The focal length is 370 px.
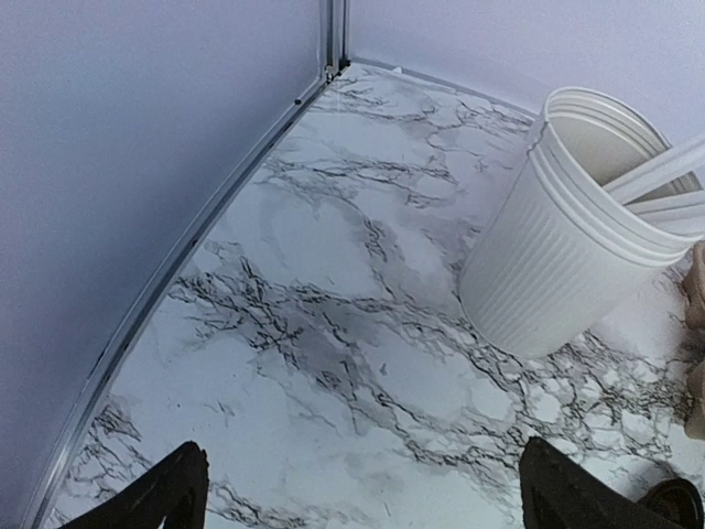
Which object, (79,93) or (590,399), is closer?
(79,93)

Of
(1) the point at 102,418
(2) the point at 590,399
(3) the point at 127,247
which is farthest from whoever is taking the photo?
(3) the point at 127,247

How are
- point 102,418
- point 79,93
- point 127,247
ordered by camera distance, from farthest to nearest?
point 127,247 > point 102,418 > point 79,93

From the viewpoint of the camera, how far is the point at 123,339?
248 millimetres

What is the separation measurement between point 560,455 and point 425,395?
162 millimetres

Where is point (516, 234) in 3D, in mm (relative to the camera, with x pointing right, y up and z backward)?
(82, 20, -183)

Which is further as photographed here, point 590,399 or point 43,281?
point 590,399

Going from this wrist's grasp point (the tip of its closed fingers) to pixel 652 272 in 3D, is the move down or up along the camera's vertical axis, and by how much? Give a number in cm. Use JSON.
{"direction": "up", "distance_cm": 5.3}

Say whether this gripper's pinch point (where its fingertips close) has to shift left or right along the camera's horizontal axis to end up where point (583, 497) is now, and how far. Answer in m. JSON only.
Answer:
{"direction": "right", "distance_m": 0.046}

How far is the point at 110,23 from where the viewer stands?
163 mm

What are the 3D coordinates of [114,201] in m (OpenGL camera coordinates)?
(-0.183, 0.053, -0.234)

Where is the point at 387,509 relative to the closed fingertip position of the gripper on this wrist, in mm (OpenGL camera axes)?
(16, -92, -103)

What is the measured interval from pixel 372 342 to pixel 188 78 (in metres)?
0.257

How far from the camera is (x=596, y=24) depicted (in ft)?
0.978

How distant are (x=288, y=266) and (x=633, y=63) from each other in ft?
1.473

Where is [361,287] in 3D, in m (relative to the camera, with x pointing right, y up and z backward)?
(0.002, -0.011, -0.273)

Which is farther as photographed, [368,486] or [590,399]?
[590,399]

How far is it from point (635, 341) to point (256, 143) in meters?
0.434

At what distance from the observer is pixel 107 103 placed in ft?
0.634

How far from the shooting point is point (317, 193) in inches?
12.46

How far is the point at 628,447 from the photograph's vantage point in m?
0.212

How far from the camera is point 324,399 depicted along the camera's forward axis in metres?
0.230

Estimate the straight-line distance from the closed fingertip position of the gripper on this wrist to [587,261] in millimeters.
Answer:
132

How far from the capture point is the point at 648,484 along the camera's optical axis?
0.195 m

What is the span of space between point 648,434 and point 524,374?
0.129 meters

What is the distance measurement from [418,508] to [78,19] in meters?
0.362

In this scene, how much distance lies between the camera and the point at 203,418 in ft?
0.717
